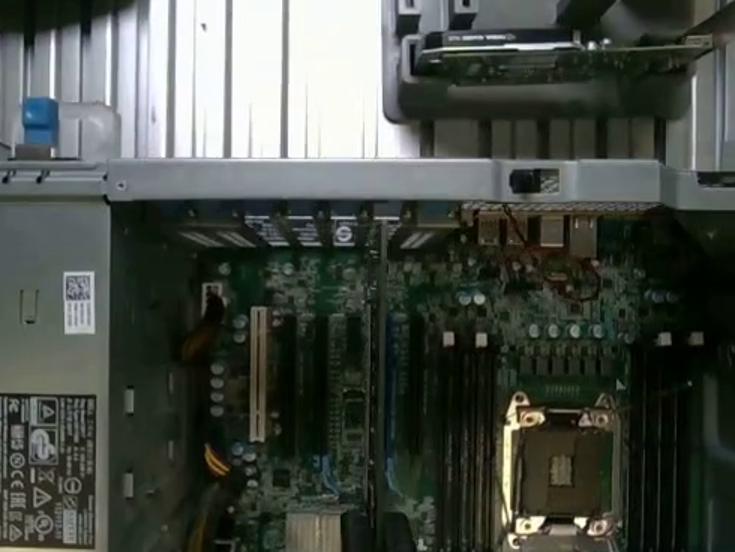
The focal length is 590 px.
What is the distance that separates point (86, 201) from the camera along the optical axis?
0.237 metres

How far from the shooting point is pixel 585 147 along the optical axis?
0.425m

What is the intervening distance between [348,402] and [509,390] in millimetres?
106

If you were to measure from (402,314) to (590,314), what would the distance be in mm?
123

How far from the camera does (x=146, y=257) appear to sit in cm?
28.3

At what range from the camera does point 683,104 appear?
1.400 ft

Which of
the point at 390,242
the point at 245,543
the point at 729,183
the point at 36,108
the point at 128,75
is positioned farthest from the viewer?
the point at 128,75

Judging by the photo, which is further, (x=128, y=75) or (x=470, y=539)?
(x=128, y=75)

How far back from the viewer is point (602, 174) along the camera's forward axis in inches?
9.66

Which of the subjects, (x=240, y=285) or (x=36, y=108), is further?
(x=240, y=285)

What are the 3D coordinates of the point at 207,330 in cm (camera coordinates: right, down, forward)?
(-8.8, 3.0, 31.7)

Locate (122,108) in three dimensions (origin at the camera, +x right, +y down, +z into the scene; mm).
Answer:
(-172, -117, 407)

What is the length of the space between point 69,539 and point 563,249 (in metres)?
0.310

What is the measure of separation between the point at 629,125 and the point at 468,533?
30.0 centimetres

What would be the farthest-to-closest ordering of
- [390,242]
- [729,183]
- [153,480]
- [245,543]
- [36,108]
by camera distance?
[245,543] → [390,242] → [153,480] → [729,183] → [36,108]

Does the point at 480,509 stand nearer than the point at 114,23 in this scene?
Yes

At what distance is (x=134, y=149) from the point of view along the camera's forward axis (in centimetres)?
40.6

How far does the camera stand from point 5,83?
1.323 ft

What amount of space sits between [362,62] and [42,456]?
31.9 cm

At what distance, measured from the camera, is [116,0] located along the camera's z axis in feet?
1.347

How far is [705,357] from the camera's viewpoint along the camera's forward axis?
394mm

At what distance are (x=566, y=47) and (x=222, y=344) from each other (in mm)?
271

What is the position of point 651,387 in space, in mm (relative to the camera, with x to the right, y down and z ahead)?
(185, 73, 393)
